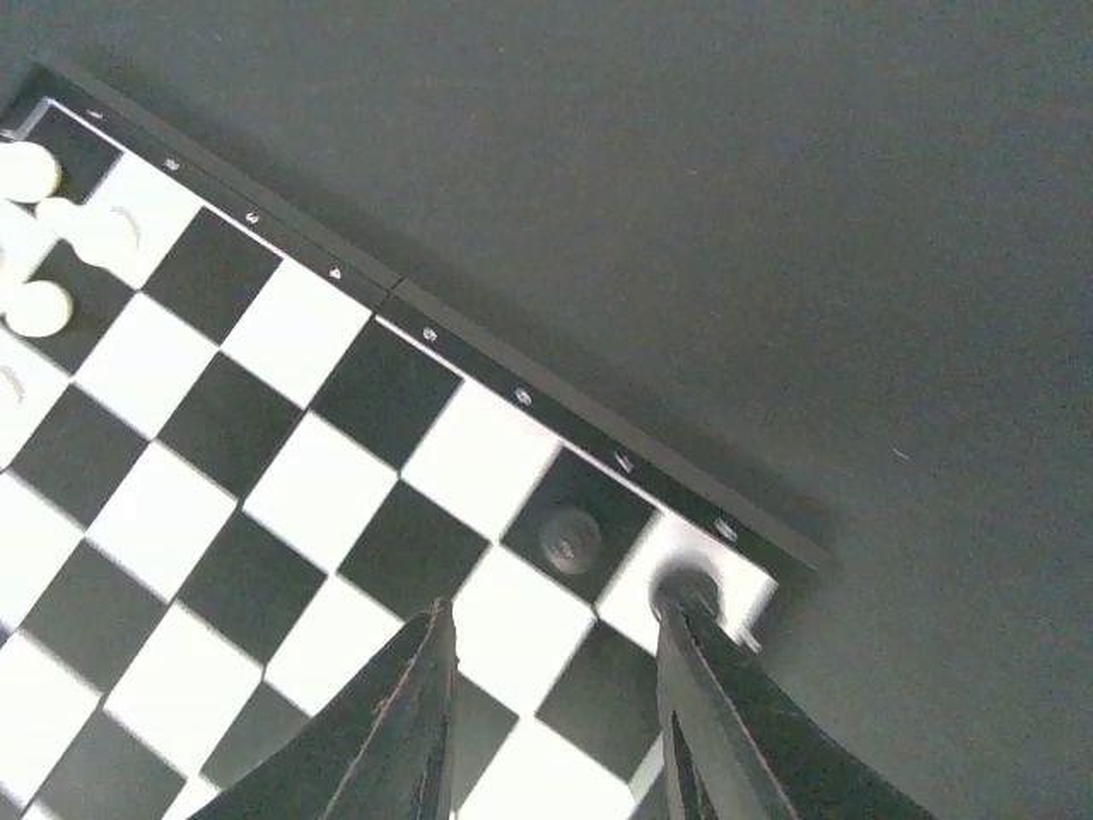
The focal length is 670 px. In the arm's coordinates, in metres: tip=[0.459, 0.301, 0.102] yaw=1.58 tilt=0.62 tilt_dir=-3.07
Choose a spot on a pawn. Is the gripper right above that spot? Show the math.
Pawn: at (28, 166)
Spot straight below the gripper: (569, 590)
Offset right in the image ≈ -0.157 m
Offset up in the image ≈ 0.119 m
Image right, in the arm's axes = (cos(yaw), sin(yaw)) = (cos(1.58), sin(1.58)) = (-0.009, 1.000)
Image up, in the arm's axes = (-sin(yaw), cos(yaw)) = (-1.000, -0.009)
Move = offset right · image right + offset up · image up = -0.157 · (-0.009, 1.000) + 0.119 · (-1.000, -0.009) = (-0.118, -0.158) m
New position = tip + move = (0.459, 0.301) + (-0.118, -0.158) = (0.341, 0.143) m
Distance to move = √((-0.118)² + (-0.158)²) = 0.197 m
Lined up (within 0.02 m)? 0.197 ≥ 0.02, so no
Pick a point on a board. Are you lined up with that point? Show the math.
Board: at (267, 451)
Spot straight below the gripper: (569, 590)
Offset right in the image ≈ -0.083 m
Offset up in the image ≈ 0.036 m
Image right, in the arm's axes = (cos(yaw), sin(yaw)) = (cos(1.58), sin(1.58)) = (-0.009, 1.000)
Image up, in the arm's axes = (-sin(yaw), cos(yaw)) = (-1.000, -0.009)
Move = offset right · image right + offset up · image up = -0.083 · (-0.009, 1.000) + 0.036 · (-1.000, -0.009) = (-0.035, -0.083) m
New position = tip + move = (0.459, 0.301) + (-0.035, -0.083) = (0.424, 0.218) m
Distance to move = √((-0.035)² + (-0.083)²) = 0.090 m
Lined up (within 0.02 m)? 0.090 ≥ 0.02, so no
